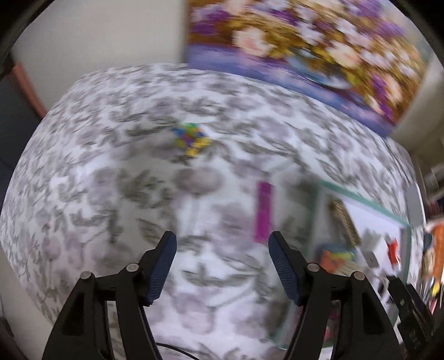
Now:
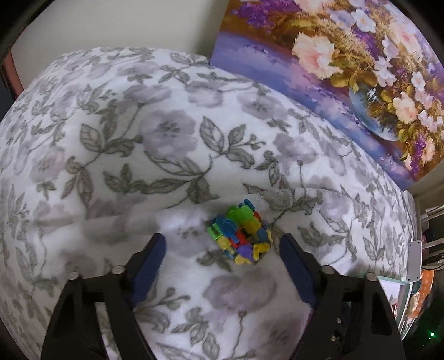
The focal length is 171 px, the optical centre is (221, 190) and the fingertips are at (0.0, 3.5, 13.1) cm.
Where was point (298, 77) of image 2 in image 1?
[246, 60]
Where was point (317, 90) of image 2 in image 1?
[263, 65]
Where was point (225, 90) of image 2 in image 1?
[195, 80]
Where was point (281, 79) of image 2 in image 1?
[236, 65]
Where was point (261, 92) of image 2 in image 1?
[221, 77]
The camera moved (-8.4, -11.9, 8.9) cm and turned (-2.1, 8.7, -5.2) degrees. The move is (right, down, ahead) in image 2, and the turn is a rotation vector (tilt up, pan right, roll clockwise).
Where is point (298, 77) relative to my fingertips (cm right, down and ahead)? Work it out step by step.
In image 1: (246, 60)
Lens distortion: too large to triangulate
Estimated depth ≈ 20.3 cm
Right of the camera ≈ 12.1 cm
Down from the camera ≈ -17.7 cm
Offset = (right, down, depth) - fingertips = (12.1, -17.7, 20.3) - (0.0, 3.5, 13.1) = (12.1, -21.2, 7.2) cm
Would closing now pinch that exact spot? no
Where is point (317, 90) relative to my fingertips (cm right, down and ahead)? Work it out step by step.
In image 1: (263, 65)
Lens distortion: too large to triangulate
Estimated depth ≈ 20.8 cm
Right of the camera ≈ 15.5 cm
Down from the camera ≈ -16.2 cm
Offset = (right, down, depth) - fingertips = (15.5, -16.2, 20.8) - (0.0, 3.5, 13.1) = (15.5, -19.7, 7.7) cm
Would closing now pinch that exact spot? no
